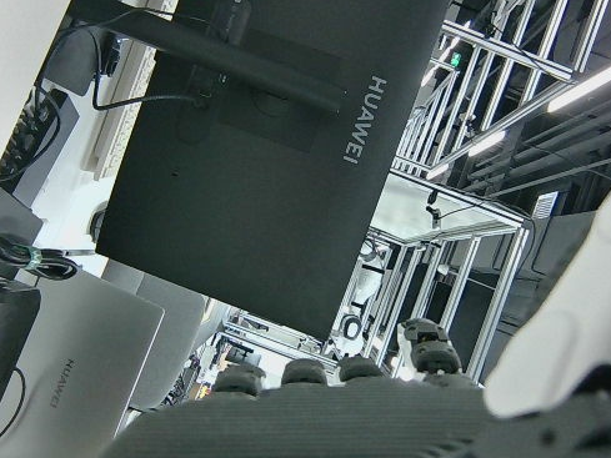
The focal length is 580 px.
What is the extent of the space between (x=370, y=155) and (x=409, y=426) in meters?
0.616

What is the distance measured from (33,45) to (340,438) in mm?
494

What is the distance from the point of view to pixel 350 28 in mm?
691

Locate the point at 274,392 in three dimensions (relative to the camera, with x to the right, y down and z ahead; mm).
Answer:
(-5, 28, 101)

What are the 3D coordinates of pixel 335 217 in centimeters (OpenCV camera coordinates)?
(3.6, -1.4, 69.3)

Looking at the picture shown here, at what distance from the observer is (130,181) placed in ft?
2.359

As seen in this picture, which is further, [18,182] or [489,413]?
[18,182]

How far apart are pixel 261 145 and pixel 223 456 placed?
63.0 cm

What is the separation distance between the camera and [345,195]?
691 mm

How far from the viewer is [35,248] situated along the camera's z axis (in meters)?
0.646

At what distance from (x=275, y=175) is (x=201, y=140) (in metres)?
0.101

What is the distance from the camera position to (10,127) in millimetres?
495

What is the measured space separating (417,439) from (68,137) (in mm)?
750

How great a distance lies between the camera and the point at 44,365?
832mm

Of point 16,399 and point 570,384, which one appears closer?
point 570,384

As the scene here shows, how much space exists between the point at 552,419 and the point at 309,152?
0.632 metres

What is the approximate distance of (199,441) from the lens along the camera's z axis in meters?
0.087

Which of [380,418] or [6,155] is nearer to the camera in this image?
[380,418]

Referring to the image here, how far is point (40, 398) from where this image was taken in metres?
0.832

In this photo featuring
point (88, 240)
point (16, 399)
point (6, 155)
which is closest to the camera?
point (6, 155)

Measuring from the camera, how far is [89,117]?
32.74 inches

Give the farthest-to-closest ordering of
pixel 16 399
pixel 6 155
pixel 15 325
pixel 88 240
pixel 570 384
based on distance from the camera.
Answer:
pixel 88 240 > pixel 16 399 > pixel 15 325 > pixel 6 155 > pixel 570 384

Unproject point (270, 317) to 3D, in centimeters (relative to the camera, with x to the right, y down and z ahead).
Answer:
(-4.2, 10.7, 70.4)
